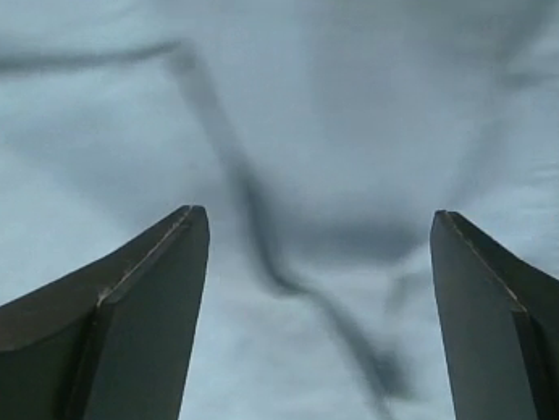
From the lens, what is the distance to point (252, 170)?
0.805 feet

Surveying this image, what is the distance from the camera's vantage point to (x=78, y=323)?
3.18 inches

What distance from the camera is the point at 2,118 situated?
0.282 meters

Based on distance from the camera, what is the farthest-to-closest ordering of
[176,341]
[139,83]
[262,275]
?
[262,275] → [139,83] → [176,341]

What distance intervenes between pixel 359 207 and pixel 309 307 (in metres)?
0.058

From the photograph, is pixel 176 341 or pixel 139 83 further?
pixel 139 83

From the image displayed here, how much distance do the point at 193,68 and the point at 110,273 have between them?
0.472ft

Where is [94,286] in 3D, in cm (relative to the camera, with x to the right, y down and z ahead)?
(-2.7, 1.1, 9.6)

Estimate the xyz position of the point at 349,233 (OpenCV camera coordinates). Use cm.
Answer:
(2.7, 0.9, 24.4)

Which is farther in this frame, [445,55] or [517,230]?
[517,230]

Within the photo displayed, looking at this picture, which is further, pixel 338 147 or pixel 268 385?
pixel 268 385

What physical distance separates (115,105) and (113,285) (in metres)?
0.172

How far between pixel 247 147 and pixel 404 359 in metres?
0.110

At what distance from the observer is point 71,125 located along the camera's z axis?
0.269 m

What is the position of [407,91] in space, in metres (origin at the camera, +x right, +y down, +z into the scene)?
(0.042, -0.039, 0.204)

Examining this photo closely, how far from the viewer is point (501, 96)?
0.193 m

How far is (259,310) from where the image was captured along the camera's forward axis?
0.284 metres

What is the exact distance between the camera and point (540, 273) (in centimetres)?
10.0

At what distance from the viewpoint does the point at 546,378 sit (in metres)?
0.071

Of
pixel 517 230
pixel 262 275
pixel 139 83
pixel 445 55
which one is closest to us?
pixel 445 55

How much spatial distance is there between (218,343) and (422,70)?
168 mm

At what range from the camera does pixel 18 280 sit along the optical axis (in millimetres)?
339

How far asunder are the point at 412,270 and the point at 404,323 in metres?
0.027
